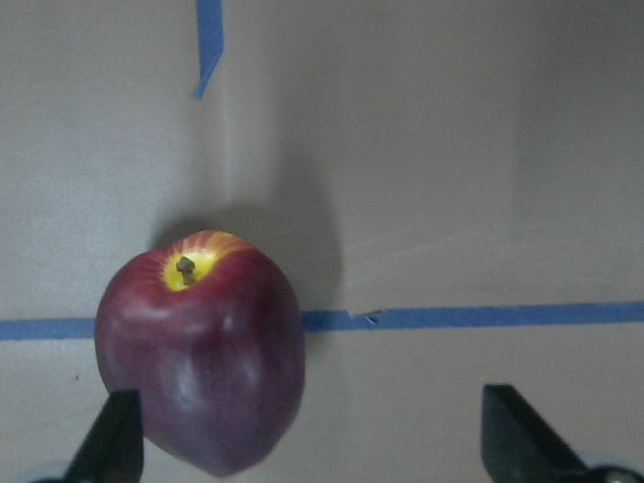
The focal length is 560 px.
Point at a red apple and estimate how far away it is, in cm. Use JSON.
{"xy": [198, 321], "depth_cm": 18.1}
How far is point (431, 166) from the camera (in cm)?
23.1
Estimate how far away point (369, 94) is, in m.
0.224
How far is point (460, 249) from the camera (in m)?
0.239
